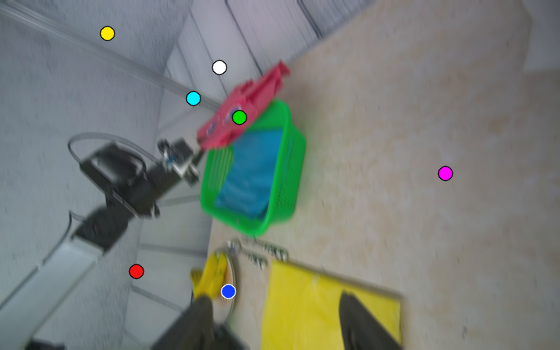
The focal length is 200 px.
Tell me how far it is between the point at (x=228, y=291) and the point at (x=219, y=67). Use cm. Around 64.9 cm.
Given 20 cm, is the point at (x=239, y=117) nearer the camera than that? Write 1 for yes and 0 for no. 0
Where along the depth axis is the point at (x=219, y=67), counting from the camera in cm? Estimated at 64.6 cm.
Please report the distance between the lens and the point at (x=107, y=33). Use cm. Its depth is about 58.9 cm.
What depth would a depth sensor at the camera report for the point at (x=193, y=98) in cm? Depth: 72.1 cm.
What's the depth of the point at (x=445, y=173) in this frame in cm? Depth: 25.4 cm.
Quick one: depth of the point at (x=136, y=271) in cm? 66.1 cm, roughly.
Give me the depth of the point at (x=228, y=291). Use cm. That's 55.6 cm.
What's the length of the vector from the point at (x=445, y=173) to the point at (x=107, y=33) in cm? It comes to 90.0 cm.
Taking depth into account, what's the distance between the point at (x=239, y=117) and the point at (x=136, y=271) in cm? Roughly 62.5 cm.
